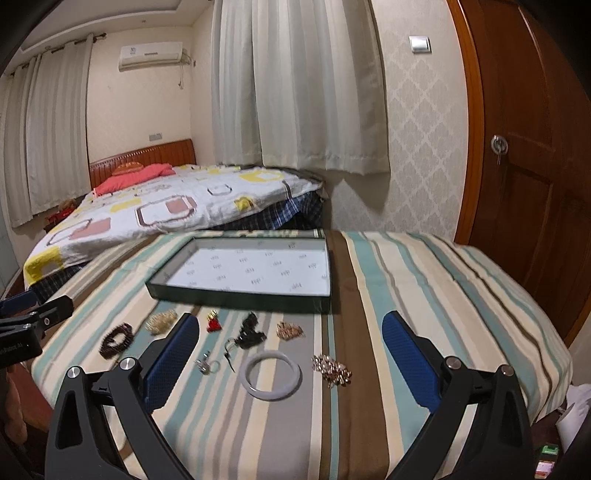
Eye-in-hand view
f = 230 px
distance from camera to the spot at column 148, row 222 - 29.0 inches
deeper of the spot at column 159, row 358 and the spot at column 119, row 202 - The spot at column 119, row 202
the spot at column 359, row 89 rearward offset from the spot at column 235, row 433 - 20.8 inches
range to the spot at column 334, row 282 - 15.7 inches
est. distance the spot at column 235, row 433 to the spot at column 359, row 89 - 40.9 inches
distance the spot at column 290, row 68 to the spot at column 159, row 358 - 48.9 inches
